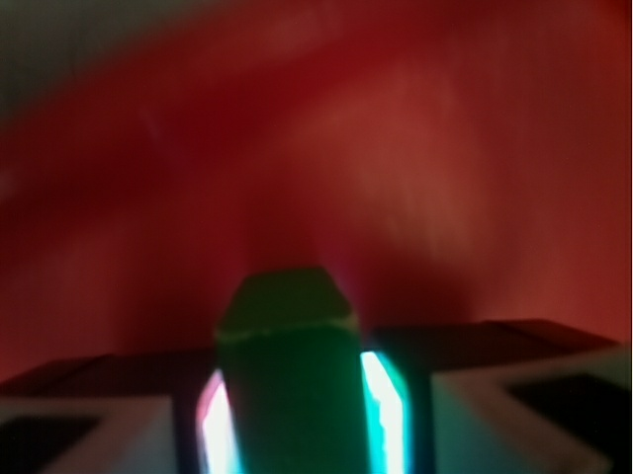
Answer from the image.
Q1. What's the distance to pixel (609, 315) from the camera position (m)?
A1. 0.085

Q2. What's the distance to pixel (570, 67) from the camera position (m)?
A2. 0.072

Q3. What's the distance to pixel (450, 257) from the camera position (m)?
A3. 0.078

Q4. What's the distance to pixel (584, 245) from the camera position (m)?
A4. 0.081

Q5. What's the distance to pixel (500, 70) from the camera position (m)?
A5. 0.071

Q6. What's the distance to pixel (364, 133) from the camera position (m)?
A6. 0.072

